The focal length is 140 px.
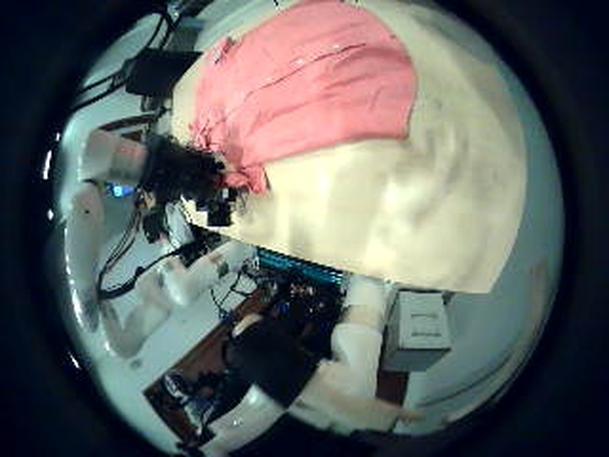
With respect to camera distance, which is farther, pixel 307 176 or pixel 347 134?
pixel 307 176

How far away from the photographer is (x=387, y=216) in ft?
0.777

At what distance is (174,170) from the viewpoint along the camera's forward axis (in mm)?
186

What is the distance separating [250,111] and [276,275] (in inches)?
20.95

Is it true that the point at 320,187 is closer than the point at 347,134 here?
No

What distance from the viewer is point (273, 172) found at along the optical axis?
0.315m

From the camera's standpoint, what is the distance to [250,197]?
379 mm

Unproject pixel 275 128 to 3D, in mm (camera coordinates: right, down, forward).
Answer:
(-51, -196, 257)

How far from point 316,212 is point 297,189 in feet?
0.209

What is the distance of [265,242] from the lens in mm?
420

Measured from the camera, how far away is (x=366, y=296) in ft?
0.854

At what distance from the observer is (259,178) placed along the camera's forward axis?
32.3 cm

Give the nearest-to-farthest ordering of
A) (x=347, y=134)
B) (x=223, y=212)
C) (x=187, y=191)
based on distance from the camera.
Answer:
(x=347, y=134) < (x=187, y=191) < (x=223, y=212)

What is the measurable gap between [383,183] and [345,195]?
0.072 metres

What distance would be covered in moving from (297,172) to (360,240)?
191 millimetres

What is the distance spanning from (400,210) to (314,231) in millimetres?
181

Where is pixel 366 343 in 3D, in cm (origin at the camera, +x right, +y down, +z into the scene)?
(10.4, 18.7, 17.1)

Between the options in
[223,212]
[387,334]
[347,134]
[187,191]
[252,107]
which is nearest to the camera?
[347,134]

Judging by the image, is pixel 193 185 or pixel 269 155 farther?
pixel 269 155

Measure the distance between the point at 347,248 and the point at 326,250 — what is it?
0.165 ft

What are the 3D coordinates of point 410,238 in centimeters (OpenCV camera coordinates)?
(20.7, 2.7, 22.8)

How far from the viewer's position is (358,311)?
0.234 meters

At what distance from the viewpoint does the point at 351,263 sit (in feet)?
1.019
